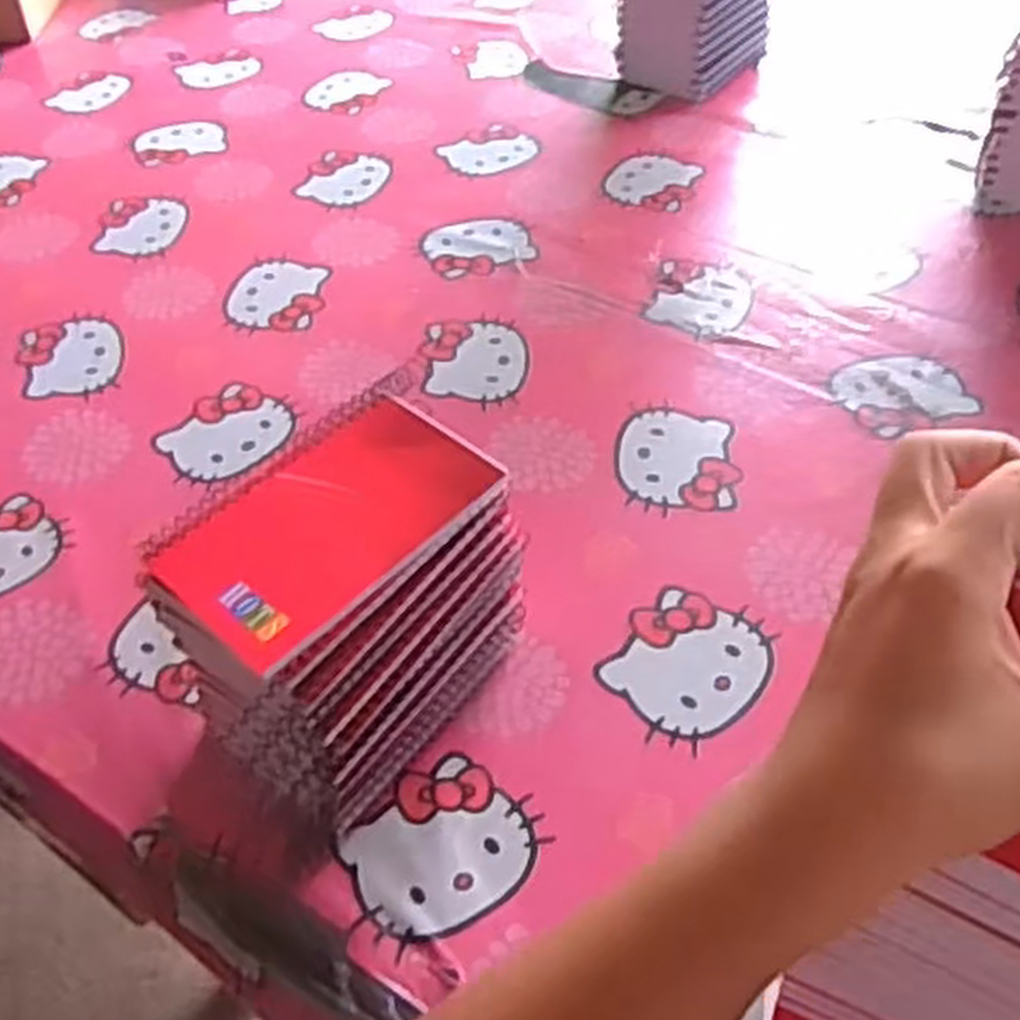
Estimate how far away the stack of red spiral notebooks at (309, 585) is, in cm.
47.3
